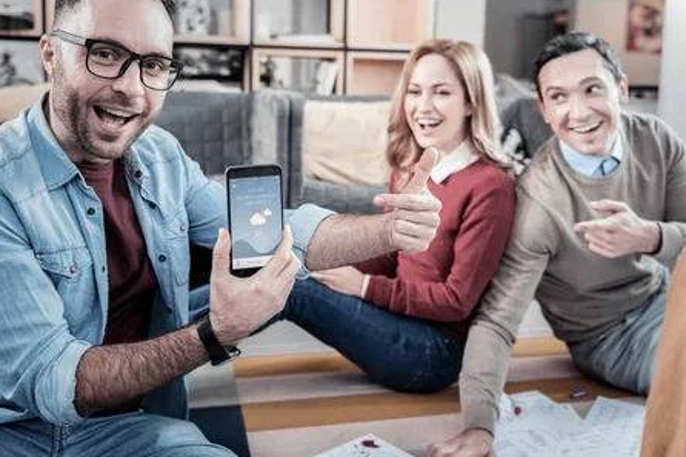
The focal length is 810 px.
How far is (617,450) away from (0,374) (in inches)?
48.3

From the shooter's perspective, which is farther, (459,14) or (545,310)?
(459,14)

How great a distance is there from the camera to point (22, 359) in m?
1.15

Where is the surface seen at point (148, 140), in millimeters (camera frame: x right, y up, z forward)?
(-362, 163, 1513)

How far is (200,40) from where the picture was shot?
4324 millimetres

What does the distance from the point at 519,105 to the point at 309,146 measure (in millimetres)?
1155

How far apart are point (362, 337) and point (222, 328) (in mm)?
809

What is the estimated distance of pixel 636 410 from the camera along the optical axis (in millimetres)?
1919

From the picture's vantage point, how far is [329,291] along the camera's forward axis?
193 cm

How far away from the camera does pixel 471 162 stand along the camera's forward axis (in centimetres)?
188

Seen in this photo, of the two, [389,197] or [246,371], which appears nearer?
[389,197]

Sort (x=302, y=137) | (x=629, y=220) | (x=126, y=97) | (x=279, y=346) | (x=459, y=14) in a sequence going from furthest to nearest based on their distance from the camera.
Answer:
(x=459, y=14), (x=302, y=137), (x=279, y=346), (x=629, y=220), (x=126, y=97)

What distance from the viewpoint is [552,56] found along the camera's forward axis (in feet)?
5.84

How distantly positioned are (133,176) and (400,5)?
376 centimetres

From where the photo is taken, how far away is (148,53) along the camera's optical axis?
4.23ft

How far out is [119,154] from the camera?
52.2 inches

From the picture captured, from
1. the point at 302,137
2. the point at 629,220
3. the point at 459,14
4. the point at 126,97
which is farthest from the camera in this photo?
the point at 459,14

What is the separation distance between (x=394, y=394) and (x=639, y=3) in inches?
433

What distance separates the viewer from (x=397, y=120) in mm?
2030

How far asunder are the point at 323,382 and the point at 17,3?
12.4 ft

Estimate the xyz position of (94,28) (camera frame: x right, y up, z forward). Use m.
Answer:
(-0.39, 0.31, 1.26)

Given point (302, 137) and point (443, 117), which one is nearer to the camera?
point (443, 117)

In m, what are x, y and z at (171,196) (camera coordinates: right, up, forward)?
(-0.31, 0.06, 1.48)
